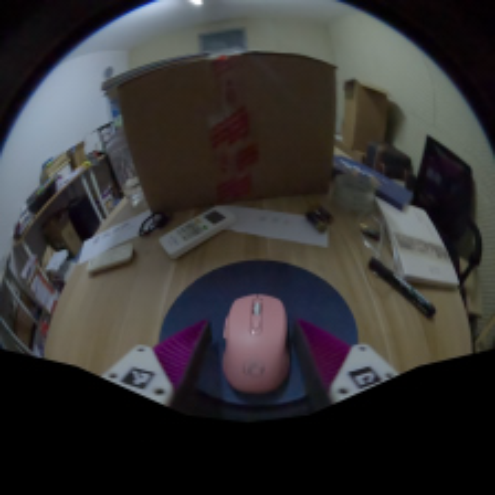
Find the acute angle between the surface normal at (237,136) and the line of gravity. 89°
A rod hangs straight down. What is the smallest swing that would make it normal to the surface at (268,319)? 17°
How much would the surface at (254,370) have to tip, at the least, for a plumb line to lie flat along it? 67°
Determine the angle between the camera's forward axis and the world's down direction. 46°
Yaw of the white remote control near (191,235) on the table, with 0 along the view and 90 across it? 53°
